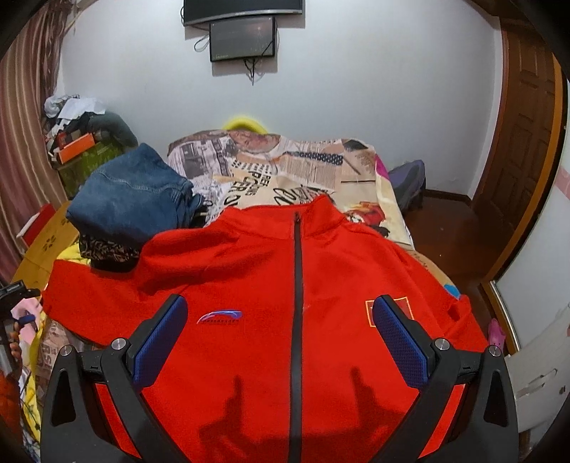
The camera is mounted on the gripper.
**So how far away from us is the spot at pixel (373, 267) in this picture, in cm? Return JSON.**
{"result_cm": 27.5}

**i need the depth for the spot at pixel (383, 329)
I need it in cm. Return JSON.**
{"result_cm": 9.5}

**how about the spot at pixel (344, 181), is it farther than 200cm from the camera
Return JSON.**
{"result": false}

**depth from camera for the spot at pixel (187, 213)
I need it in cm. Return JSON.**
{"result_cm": 39.5}

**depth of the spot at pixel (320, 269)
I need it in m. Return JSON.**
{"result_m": 0.287}

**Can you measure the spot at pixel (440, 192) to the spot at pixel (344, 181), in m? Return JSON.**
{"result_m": 1.576}

